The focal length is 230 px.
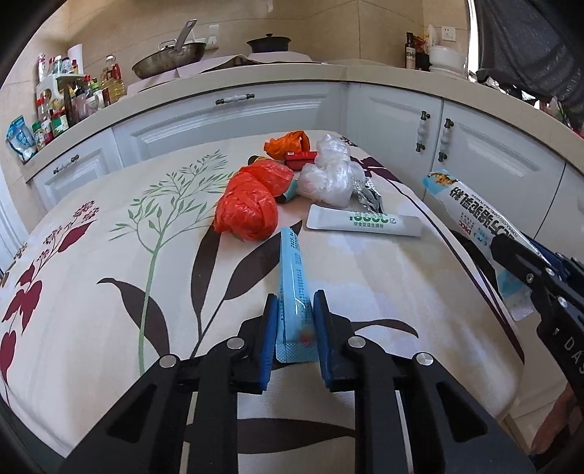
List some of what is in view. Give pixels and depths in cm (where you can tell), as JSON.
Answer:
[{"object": "smaller orange bag", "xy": [289, 143], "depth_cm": 26.9}, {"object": "foil blister", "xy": [369, 193], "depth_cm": 18.5}, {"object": "floral tablecloth", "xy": [109, 273], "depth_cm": 15.0}, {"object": "clear plastic bag", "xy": [328, 175]}, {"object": "long blue packet", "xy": [292, 263], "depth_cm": 13.7}, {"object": "white sachet", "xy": [365, 221], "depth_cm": 17.0}]

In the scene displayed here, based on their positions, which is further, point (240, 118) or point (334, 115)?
point (334, 115)

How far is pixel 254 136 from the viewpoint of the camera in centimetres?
42.4

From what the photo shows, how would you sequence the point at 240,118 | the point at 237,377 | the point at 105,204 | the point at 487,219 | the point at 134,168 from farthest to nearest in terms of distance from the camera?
the point at 240,118 > the point at 134,168 > the point at 105,204 > the point at 487,219 > the point at 237,377

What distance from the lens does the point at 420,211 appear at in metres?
0.198

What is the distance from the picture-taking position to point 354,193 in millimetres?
197

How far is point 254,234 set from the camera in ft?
0.520

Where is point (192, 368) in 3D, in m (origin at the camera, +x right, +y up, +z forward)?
(-0.037, -0.045, 0.066)

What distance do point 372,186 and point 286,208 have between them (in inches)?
3.32

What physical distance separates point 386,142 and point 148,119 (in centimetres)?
74.2

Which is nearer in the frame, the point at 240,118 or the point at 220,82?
the point at 220,82

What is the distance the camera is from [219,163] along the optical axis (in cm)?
31.4

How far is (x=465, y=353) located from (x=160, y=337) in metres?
0.185

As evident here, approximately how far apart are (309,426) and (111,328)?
0.143m

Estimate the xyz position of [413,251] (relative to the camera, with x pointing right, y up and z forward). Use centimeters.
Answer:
(9.3, -0.5, 15.8)

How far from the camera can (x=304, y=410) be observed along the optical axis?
0.083m

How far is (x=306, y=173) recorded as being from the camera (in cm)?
19.8

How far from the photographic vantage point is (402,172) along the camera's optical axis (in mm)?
618
